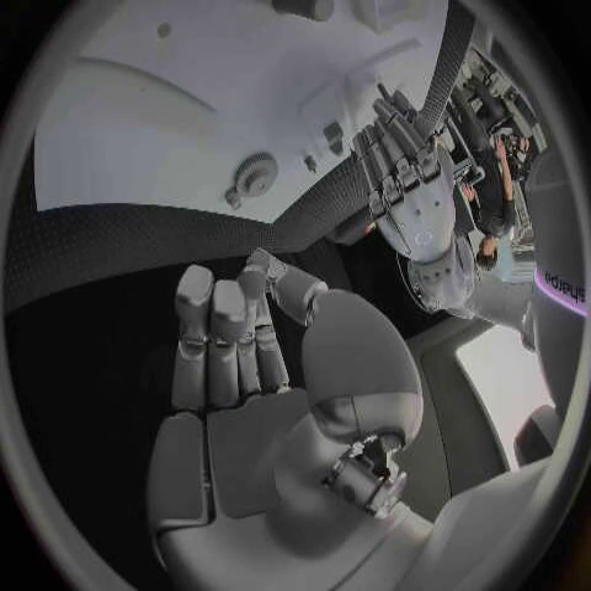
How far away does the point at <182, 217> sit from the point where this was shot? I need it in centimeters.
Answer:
The point at <182, 217> sits about 19.0 cm away.
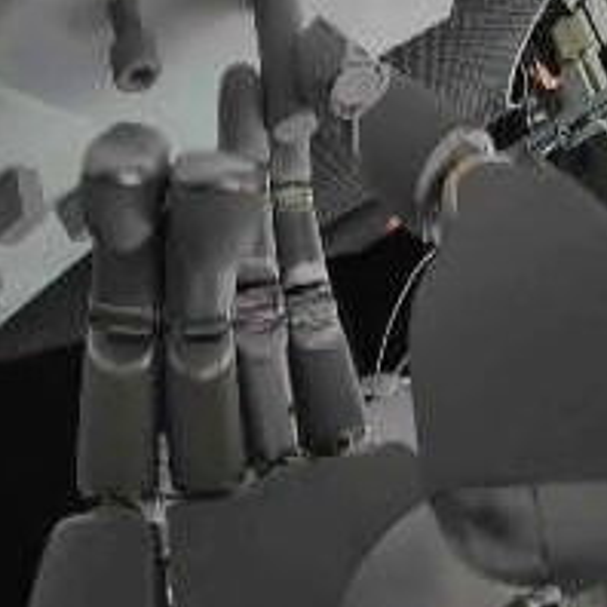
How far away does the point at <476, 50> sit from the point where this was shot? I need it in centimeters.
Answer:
The point at <476, 50> sits about 27.1 cm away.
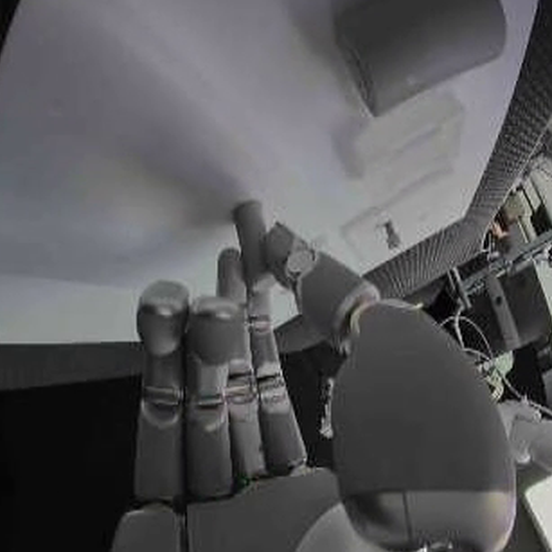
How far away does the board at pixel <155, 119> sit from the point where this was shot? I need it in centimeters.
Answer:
The board at pixel <155, 119> sits about 8.7 cm away.
